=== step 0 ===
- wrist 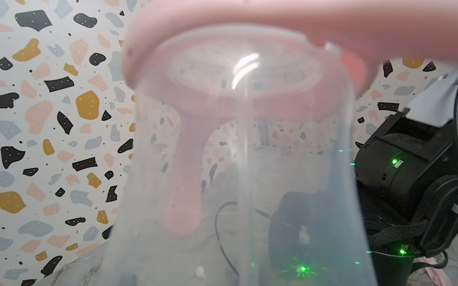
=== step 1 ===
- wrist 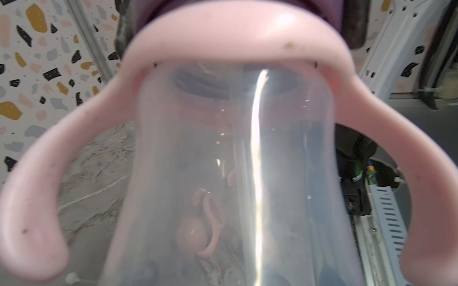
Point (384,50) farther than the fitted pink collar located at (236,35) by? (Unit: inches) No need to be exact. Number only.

12

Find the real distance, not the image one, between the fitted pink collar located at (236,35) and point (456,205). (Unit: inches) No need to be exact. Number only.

3

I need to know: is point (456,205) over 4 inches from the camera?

Nope.

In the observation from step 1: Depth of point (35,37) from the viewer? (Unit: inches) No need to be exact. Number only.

24

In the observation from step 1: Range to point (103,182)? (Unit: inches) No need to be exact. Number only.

23

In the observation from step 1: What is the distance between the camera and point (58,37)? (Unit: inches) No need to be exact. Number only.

27

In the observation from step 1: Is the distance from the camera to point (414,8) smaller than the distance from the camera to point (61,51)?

Yep.

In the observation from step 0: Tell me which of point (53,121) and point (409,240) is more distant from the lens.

point (53,121)

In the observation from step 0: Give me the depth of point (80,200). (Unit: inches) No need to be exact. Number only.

23

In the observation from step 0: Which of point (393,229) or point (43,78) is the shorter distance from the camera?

point (393,229)

